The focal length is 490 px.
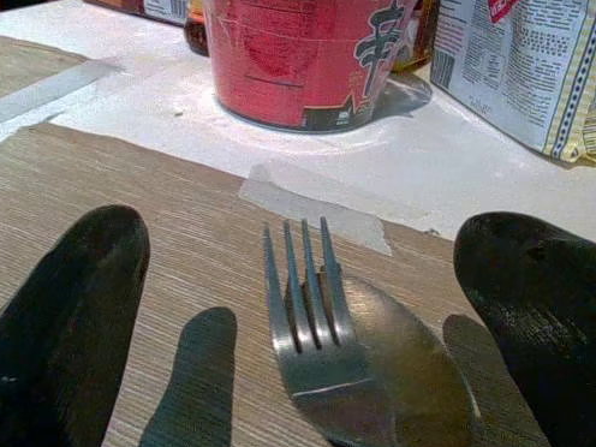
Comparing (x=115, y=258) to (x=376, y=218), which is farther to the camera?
(x=376, y=218)

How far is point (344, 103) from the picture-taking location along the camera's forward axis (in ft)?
0.850

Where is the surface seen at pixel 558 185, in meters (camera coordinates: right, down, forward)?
(0.129, -0.019, 0.247)

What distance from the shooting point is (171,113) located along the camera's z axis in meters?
0.270

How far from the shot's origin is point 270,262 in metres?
0.164

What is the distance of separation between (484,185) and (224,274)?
143mm

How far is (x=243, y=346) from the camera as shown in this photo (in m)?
0.139

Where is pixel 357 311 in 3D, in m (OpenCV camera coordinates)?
(0.017, 0.026, 0.145)

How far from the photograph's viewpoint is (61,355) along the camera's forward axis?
0.060 meters

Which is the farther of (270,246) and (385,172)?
(385,172)

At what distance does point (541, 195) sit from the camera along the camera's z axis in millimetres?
237

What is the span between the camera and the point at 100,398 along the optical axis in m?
0.073

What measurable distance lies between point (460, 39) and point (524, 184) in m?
0.117

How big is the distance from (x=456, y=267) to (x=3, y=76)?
29.7cm

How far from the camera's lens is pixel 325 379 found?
126 mm

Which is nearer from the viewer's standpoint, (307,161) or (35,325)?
(35,325)

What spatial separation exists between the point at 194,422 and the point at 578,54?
0.234m
